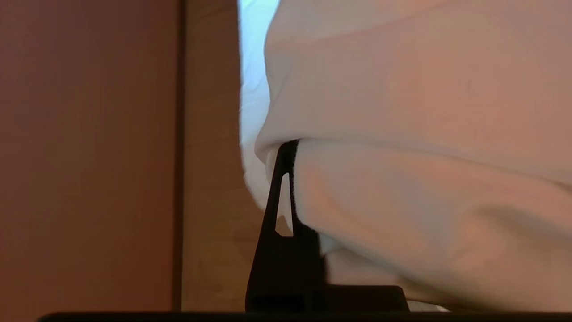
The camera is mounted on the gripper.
Of the point at [216, 240] and the point at [38, 33], which has the smaller depth?

It's the point at [38, 33].

Give me the depth of the point at [22, 75].

About 79.5 cm.

What's the distance to the point at [194, 139] from the camera position?

Approximately 128.8 cm.

i need the depth for the point at [130, 48]

I'd say 109.5 cm.

between the point at [62, 131] and the point at [247, 244] which is further from camera

That's the point at [247, 244].

How far off is the point at [216, 240] from the point at [247, 244]?

15.0 cm or so.

